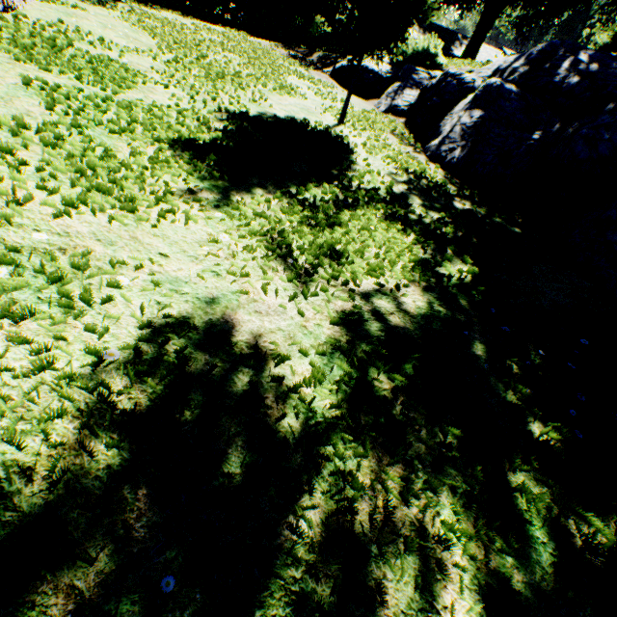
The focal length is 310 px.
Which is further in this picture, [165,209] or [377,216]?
[377,216]

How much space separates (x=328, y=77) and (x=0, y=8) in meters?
10.6

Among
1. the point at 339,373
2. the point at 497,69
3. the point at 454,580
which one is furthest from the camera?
the point at 497,69

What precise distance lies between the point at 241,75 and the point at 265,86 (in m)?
0.77

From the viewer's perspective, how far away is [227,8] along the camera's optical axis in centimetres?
2066

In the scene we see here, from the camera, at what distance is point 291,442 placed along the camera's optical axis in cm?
184

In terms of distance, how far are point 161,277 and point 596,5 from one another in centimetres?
5806

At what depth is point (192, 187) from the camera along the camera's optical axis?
11.5ft

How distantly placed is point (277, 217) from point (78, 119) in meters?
2.62

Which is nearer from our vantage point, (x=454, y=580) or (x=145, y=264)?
(x=454, y=580)

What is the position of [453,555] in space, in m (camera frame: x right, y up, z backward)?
(0.78, -1.32, -1.65)

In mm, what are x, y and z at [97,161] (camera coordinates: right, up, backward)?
(-2036, 1421, -2982)

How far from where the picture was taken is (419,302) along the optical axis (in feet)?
10.6

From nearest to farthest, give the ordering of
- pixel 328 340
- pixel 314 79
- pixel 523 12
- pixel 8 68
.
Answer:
pixel 328 340 → pixel 8 68 → pixel 314 79 → pixel 523 12

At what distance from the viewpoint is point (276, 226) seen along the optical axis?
137 inches

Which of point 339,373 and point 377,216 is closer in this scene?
point 339,373

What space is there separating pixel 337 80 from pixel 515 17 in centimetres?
4331

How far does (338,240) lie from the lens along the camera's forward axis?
3555mm

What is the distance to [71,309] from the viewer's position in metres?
1.86

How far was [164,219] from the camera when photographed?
9.39 feet

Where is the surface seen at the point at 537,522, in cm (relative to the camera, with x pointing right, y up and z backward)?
(134, -125, -180)

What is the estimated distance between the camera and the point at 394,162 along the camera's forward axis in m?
6.68

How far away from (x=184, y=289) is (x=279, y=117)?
565 centimetres
